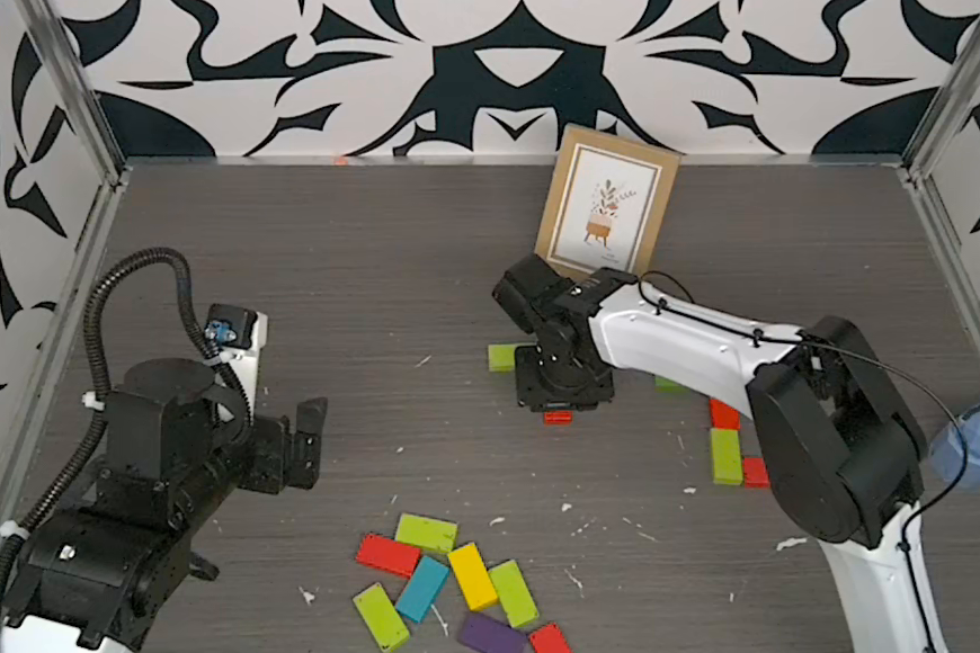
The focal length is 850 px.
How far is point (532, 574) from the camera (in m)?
0.868
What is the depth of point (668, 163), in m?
1.008
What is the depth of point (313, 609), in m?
0.849
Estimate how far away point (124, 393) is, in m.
0.531
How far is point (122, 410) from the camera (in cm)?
52.7
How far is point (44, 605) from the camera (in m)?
0.483
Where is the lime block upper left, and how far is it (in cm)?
(442, 535), 88.0 cm
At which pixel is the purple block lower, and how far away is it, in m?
(480, 633), 0.831 m
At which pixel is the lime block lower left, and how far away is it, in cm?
(377, 608), 83.6 cm
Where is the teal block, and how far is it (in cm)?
(426, 582), 85.3 cm
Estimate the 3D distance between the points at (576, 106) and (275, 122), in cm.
42.9
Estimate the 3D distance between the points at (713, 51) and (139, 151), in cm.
83.8
